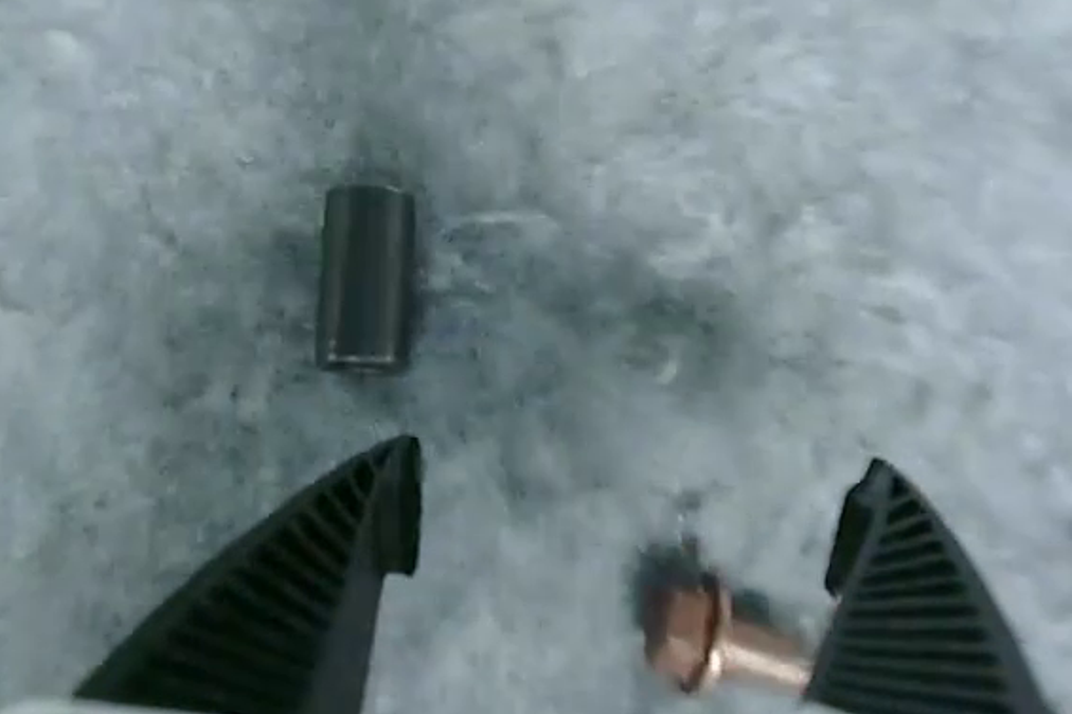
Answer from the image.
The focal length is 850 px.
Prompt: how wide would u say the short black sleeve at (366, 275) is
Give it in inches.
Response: 0.7 in.

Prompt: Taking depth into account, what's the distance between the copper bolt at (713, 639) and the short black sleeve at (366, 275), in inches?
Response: 3.4 in.

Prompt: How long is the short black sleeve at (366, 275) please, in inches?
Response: 1.4 in.

